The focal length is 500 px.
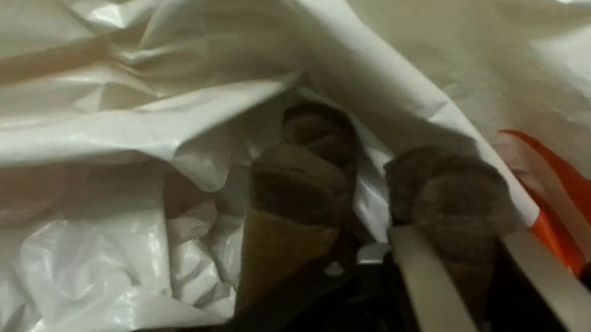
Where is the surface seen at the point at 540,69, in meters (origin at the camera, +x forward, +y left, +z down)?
(0.133, -0.068, -0.027)

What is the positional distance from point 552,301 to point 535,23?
72 mm

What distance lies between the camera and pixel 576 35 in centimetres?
12.5

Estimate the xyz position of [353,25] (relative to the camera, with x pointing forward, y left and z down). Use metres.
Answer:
(0.126, -0.015, -0.035)

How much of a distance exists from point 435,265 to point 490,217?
2.5 centimetres

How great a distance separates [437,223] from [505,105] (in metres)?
0.053

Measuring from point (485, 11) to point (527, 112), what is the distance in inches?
1.51

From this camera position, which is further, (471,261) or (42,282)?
(42,282)

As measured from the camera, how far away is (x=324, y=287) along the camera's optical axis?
0.358ft

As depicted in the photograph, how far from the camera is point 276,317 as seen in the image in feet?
0.323

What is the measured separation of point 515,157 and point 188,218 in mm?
129

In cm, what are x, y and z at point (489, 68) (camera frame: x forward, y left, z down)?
(14.4, -5.7, -2.9)

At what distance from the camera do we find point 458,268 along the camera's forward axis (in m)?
0.122

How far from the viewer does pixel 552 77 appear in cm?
13.2

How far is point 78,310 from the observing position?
205 millimetres

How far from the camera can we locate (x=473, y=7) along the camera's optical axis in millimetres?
128

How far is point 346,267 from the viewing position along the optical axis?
0.119 m

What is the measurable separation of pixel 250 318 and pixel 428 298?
3.5 centimetres

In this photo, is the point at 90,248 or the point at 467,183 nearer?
the point at 467,183

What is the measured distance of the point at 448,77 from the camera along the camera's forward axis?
0.149m

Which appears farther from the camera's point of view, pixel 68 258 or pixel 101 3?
pixel 68 258
